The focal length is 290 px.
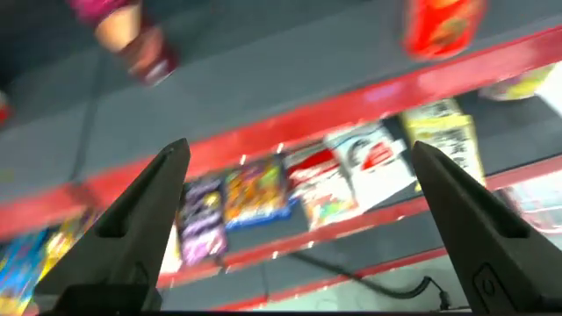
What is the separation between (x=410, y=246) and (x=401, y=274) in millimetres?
121

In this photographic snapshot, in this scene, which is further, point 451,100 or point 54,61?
point 451,100

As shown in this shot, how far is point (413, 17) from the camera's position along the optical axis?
28.7 cm

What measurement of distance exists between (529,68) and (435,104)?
42.0cm

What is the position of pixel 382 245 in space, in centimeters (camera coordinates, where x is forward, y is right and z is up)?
(95.5, 33.4, -26.8)

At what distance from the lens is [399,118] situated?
0.737 m

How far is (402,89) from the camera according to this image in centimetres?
31.0

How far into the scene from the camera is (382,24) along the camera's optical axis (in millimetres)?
349

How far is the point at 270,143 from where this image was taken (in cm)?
33.0

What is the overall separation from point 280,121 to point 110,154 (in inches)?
8.26

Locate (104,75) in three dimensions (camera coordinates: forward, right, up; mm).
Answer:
(447, -278, 140)

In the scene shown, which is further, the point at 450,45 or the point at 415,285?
the point at 415,285

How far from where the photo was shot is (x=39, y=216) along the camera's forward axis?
0.371 m

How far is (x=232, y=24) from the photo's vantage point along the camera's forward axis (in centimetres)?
43.0

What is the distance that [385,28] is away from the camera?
344 mm

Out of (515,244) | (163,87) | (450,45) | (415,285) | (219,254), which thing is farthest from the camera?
(415,285)

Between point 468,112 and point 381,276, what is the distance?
0.600 m

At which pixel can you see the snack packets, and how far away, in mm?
[334, 189], 652 mm
